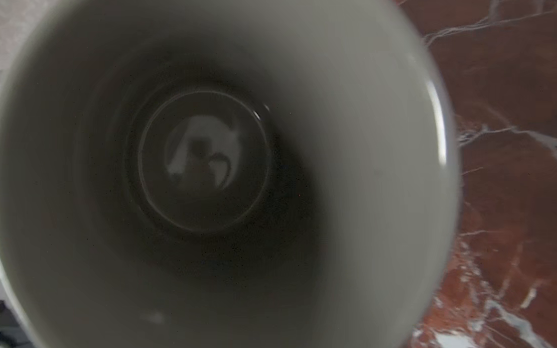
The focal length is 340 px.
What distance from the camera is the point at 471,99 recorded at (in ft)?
1.053

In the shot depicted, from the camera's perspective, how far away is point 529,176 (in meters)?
0.284

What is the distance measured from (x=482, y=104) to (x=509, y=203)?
0.080 metres

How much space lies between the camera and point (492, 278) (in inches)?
10.72

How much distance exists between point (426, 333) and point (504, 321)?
0.046 metres

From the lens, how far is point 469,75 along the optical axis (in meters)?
0.330

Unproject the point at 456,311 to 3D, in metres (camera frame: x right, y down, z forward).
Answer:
(0.118, 0.088, 0.274)

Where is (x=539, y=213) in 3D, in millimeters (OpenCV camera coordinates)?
(170, 23, 274)

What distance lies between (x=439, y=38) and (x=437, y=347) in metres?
0.253

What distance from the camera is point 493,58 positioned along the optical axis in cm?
32.5

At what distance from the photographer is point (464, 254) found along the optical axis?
0.284 metres

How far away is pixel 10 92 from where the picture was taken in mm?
46

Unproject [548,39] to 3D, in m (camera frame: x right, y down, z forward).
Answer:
(0.205, -0.102, 0.311)

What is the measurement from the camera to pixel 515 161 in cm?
29.1

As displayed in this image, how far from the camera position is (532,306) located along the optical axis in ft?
0.849
